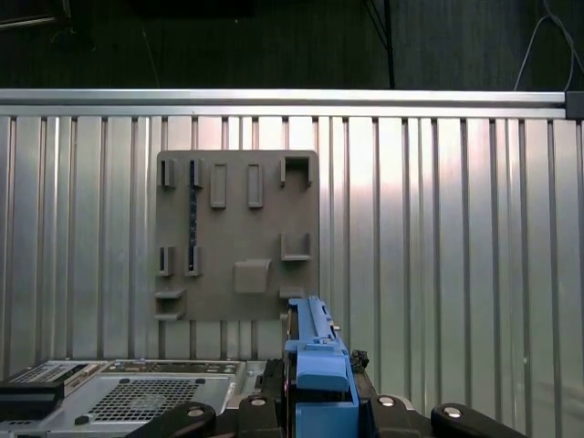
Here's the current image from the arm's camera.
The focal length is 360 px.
The distance between the camera and the spot at pixel x=393, y=54 comes out to one hundred thirty-three centimetres.
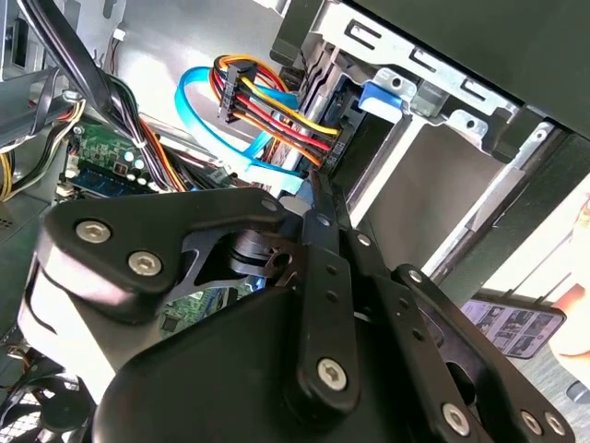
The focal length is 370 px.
The distance between the camera and the spot at pixel x=333, y=35 comes out to twelve centimetres.
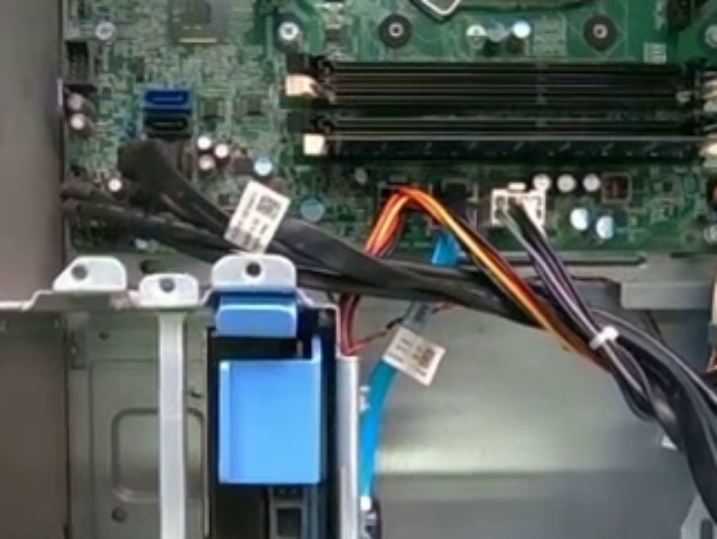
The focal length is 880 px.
The distance between the camera and the spot at pixel x=27, y=486 comes out to twenty-seven centimetres.
